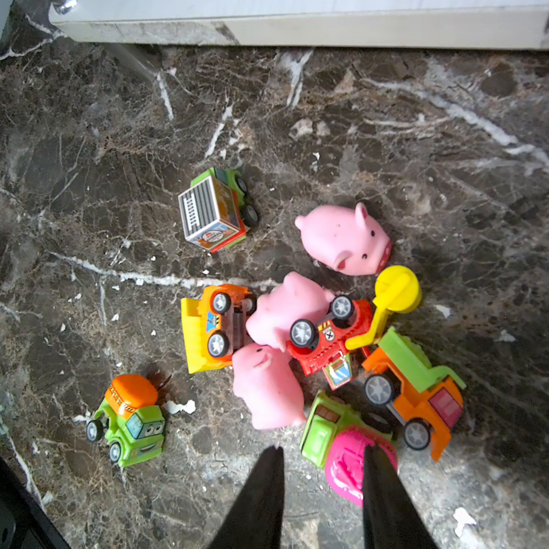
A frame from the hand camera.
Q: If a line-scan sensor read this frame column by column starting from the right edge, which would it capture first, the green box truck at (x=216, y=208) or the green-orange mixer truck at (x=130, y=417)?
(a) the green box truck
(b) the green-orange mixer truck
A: a
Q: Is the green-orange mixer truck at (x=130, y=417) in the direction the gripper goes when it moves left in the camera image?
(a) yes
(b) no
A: a
